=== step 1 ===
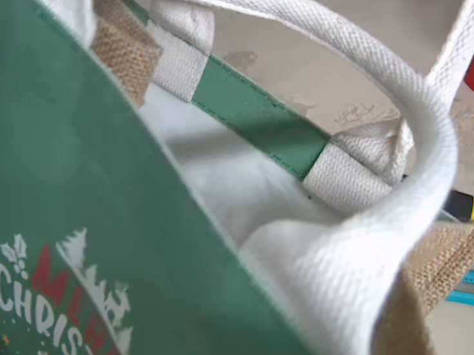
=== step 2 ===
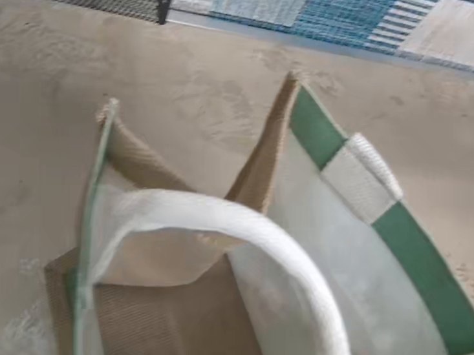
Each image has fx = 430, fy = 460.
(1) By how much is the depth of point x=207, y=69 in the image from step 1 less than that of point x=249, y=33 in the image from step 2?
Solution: 362 mm
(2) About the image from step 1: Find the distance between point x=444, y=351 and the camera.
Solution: 366 mm
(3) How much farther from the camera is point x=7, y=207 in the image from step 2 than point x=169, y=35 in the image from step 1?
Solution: 163 mm
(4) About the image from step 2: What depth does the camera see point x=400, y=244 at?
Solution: 238 mm
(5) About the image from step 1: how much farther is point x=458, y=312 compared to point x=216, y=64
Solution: 159 mm
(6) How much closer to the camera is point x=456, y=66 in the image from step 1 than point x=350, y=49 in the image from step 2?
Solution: 472 mm
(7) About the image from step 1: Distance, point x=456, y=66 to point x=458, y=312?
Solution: 270 mm
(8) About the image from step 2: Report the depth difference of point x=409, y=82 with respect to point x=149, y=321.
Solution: 296 mm
